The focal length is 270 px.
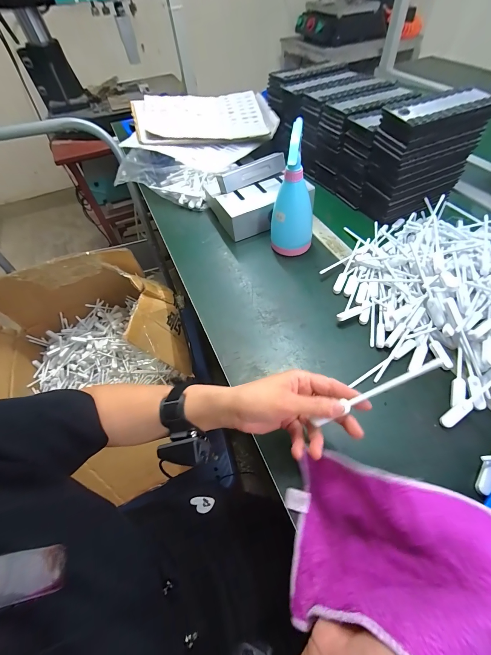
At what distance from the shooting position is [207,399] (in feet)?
1.00

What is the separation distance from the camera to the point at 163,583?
0.27 meters

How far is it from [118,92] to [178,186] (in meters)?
0.90

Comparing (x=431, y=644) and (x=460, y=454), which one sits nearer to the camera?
(x=431, y=644)

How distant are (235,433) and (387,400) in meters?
0.81

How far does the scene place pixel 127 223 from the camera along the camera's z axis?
1736 millimetres

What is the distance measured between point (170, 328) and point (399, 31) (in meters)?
1.61

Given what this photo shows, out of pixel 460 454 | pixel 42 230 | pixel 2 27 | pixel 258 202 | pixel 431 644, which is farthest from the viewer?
pixel 42 230

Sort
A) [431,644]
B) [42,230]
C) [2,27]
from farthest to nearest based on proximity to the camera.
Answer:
1. [42,230]
2. [2,27]
3. [431,644]

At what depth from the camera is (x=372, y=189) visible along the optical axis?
0.59m

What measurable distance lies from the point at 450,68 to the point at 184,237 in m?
1.62

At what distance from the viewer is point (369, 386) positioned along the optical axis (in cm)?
37.8

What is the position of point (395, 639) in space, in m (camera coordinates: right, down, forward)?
(0.096, 0.200, 0.156)

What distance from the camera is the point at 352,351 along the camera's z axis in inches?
16.43

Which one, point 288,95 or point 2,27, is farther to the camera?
point 2,27

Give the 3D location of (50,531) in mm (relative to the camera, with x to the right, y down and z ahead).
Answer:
(-150, 158, 208)

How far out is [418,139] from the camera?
483 mm

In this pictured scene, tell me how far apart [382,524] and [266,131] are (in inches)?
35.30

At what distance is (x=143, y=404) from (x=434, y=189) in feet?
2.32

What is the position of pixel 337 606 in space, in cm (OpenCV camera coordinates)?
(7.1, 21.6, 19.2)

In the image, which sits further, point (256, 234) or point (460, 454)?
point (256, 234)

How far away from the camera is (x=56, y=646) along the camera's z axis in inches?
6.61

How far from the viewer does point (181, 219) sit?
67.5cm
